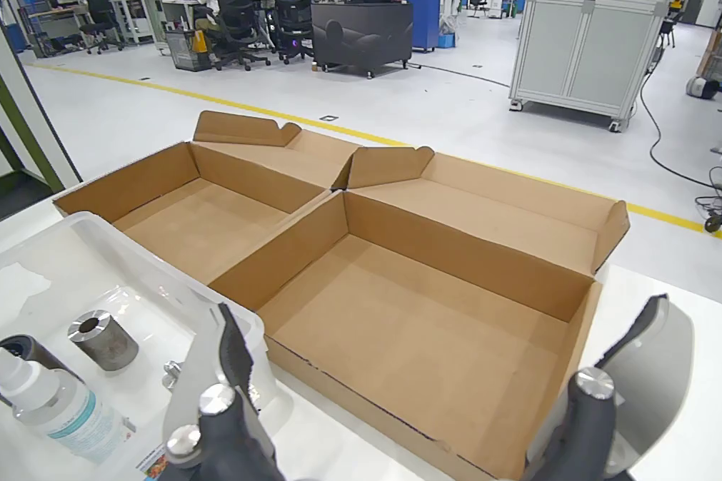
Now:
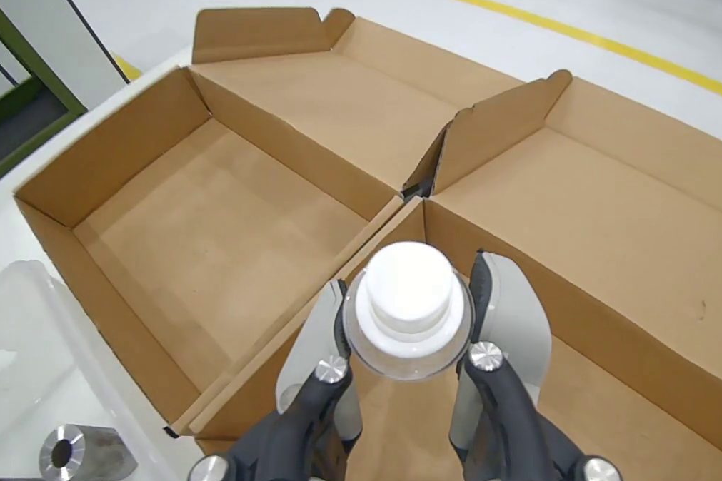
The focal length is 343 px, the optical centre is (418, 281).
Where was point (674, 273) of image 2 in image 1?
[483, 219]
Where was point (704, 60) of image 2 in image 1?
[565, 175]
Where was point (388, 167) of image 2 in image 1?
[323, 181]
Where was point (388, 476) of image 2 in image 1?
[324, 338]
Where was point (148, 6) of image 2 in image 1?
[109, 138]
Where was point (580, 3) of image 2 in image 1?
[472, 143]
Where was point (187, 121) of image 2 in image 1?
[182, 177]
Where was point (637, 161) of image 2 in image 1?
[475, 189]
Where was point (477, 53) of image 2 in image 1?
hidden
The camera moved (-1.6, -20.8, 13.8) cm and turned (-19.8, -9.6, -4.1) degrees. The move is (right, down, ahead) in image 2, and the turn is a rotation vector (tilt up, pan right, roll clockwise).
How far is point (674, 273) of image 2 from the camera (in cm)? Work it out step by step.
Match in image 1: (483, 219)
Lens distortion: too large to triangulate
Estimated depth ≈ 23.0 cm
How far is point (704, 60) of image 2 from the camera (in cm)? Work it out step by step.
Match in image 1: (565, 175)
Lens distortion: too large to triangulate
Estimated depth ≈ 141.8 cm
